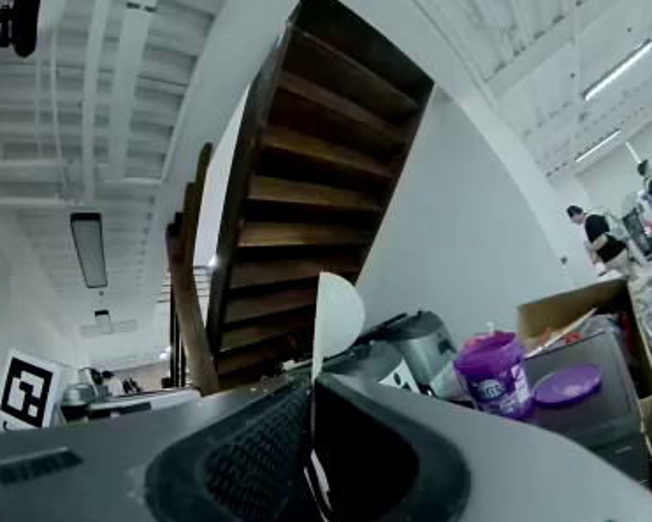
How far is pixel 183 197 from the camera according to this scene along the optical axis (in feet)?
5.600

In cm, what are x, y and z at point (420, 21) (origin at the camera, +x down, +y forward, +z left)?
(-125.1, 105.7, -52.2)

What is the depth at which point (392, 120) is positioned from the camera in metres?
1.804

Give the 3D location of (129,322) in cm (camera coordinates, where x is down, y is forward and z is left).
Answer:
(110.9, 386.6, 337.6)

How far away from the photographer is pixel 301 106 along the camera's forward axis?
4.025 ft

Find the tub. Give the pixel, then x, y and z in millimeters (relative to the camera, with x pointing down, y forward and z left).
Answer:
(494,373), at (246, 505, -366)

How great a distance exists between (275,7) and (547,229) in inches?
75.52

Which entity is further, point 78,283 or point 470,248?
point 78,283

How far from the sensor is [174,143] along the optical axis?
125.4 cm

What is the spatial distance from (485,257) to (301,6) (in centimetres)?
182.1

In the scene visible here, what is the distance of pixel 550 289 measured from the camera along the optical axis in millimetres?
1389

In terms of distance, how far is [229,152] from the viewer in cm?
150.5

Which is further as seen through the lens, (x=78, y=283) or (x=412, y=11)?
(x=78, y=283)

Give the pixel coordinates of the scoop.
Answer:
(333, 317)

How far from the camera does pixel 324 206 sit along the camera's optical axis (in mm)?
1678

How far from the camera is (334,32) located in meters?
1.139

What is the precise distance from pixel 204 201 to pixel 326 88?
3.684 ft

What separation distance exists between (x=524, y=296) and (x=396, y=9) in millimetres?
1800

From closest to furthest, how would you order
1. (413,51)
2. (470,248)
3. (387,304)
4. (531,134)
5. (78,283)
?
(413,51)
(470,248)
(387,304)
(78,283)
(531,134)
